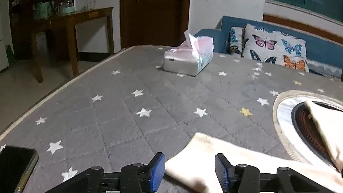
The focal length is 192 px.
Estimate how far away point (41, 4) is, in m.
1.390
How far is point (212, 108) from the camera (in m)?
0.316
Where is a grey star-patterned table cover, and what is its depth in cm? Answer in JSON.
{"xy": [137, 115], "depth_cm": 28.5}
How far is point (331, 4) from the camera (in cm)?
184.8
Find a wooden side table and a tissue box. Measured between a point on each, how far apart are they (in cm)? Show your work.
Wooden side table: pixel (70, 22), depth: about 142.2 cm
Tissue box: pixel (187, 58), depth: about 40.7 cm
Difference in the image plane: about 134.6 cm
Depth difference = 142.2 - 40.7 = 101.5 cm
Straight-line distance = sqrt(difference in the image plane^2 + depth difference^2) = sqrt(134.6^2 + 101.5^2) = 168.6 cm
